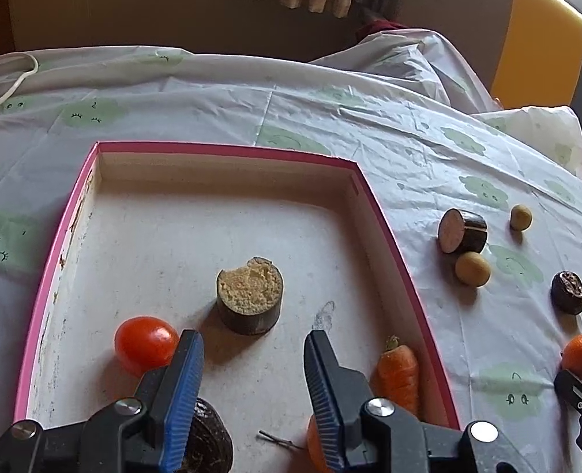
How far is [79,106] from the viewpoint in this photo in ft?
0.909

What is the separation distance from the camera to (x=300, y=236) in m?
0.230

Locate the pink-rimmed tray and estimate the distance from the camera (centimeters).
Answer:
[373, 250], 22.6 centimeters

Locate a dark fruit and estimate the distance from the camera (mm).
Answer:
(198, 460), 107 mm

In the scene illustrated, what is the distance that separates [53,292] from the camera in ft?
0.467

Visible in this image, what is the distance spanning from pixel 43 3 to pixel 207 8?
73.2cm

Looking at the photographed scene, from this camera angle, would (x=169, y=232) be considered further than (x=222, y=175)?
No

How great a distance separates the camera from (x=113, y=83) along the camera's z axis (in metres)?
0.311

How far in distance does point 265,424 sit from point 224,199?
146mm

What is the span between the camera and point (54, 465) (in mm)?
54

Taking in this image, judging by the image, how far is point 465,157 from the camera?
36.5 centimetres

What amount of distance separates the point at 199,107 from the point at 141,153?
0.114 m

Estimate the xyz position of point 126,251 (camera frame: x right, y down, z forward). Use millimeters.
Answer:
(-95, 8, 189)

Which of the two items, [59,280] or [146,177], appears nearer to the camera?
[59,280]

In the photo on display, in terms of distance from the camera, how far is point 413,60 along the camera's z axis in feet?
1.996

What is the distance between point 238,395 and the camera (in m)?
0.153

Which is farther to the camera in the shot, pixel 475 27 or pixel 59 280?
pixel 475 27

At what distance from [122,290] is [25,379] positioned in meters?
0.076

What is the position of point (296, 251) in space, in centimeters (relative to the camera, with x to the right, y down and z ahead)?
(0.3, 0.9, 22.1)
